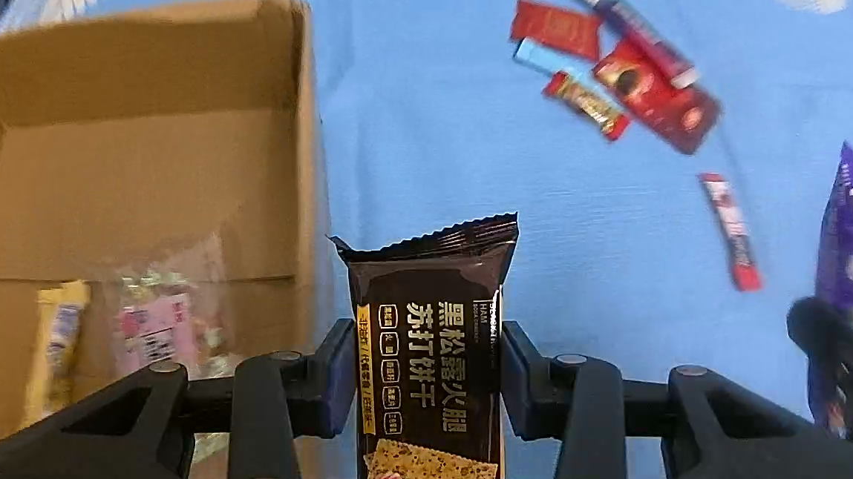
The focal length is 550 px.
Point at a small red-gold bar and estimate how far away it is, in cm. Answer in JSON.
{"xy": [586, 104], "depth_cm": 41.9}
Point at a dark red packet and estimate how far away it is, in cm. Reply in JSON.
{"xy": [656, 93], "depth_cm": 43.4}
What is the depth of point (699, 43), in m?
0.47
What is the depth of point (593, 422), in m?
0.07
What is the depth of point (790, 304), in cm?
35.6
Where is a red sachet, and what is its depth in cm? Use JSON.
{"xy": [557, 25], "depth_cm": 45.8}
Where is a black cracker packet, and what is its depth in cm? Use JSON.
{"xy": [431, 340], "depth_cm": 13.4}
